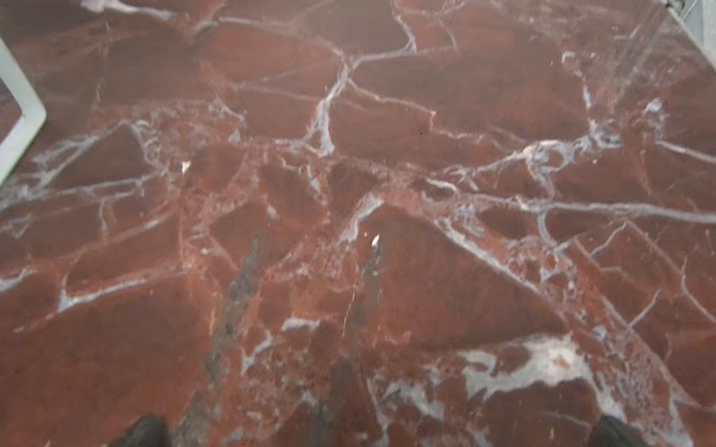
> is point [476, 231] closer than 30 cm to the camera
yep
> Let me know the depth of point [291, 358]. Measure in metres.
Estimated at 0.166 m.
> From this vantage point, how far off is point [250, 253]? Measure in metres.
It's about 0.189 m away.
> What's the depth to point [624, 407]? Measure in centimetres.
That's 16.1 cm.
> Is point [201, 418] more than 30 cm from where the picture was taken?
nope
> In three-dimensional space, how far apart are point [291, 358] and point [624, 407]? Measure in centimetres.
roughly 12.8 cm
